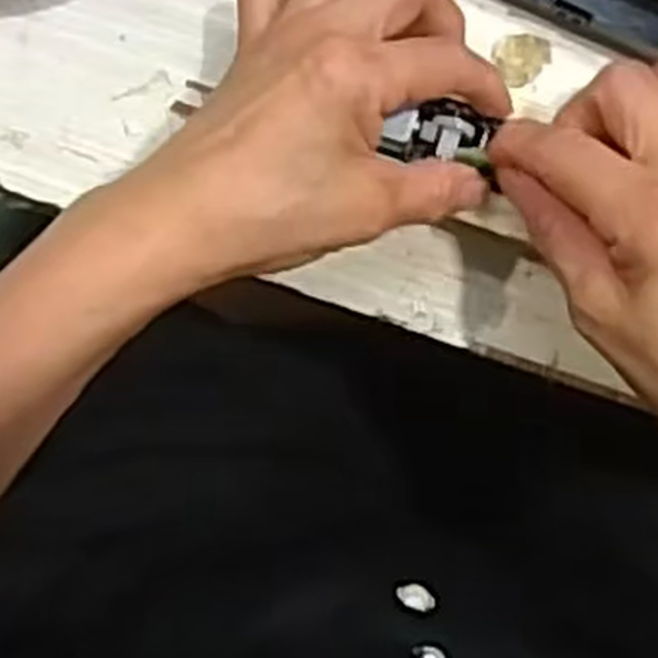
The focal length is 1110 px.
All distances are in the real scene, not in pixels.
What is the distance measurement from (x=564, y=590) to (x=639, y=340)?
199mm

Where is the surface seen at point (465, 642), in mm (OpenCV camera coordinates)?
(46, 105, 407)

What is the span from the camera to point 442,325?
38.1cm

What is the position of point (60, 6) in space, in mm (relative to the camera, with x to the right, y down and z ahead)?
(-96, -114, 379)

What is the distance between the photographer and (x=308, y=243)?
307 millimetres

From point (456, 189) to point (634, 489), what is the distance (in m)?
0.194

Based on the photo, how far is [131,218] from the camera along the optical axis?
30.3 cm

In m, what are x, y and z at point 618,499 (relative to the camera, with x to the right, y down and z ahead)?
(0.118, 0.067, 0.480)

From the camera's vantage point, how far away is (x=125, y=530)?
0.462 meters

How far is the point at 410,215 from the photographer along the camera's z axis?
1.071ft

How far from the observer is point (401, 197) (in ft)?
1.056

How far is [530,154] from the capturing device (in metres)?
0.326

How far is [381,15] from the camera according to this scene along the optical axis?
1.054 feet

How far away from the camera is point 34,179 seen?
38.0 centimetres
